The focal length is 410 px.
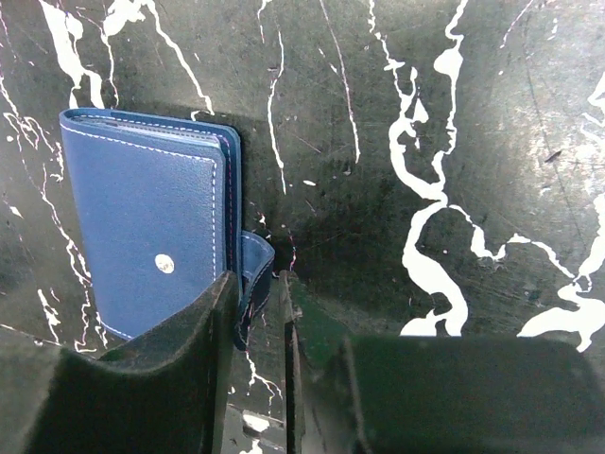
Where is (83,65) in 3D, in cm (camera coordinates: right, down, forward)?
(-8.7, -6.4, 15.6)

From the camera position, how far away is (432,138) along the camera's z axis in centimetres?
12.8

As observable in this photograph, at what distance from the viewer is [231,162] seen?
0.142 m

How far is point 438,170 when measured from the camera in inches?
5.18

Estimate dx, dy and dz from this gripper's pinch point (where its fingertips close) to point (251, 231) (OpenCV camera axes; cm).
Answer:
(-0.3, -1.7, 1.7)

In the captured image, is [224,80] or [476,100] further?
[224,80]

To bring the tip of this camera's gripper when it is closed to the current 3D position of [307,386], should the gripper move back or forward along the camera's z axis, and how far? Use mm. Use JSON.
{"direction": "back", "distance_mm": 87}

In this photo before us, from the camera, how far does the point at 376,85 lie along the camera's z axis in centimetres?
12.6

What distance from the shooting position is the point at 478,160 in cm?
12.6

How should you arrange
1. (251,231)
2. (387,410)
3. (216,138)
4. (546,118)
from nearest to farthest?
(387,410) < (546,118) < (216,138) < (251,231)

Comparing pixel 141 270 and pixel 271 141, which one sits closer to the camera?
pixel 271 141

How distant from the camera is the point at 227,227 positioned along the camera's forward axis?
0.146 meters

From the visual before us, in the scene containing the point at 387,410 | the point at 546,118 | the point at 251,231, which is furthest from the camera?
the point at 251,231

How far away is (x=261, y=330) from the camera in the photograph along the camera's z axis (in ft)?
0.615

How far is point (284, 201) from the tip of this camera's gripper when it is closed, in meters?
0.031

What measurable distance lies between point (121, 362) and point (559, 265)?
129mm

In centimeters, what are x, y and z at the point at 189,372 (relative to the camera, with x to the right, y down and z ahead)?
(-2.1, 2.7, 7.5)

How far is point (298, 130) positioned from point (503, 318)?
97mm

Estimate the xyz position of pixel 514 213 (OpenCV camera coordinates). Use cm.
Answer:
(6.5, -0.4, 13.0)

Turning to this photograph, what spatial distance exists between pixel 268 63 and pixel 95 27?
0.071 m

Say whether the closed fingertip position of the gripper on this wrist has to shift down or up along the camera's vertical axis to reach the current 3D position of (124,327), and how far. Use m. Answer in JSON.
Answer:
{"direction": "down", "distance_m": 0.028}

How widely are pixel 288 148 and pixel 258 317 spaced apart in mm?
81

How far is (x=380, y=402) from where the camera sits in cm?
3.6

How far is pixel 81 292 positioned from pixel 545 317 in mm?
221

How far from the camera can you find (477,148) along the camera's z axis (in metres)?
0.125

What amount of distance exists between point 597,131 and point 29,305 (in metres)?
0.295
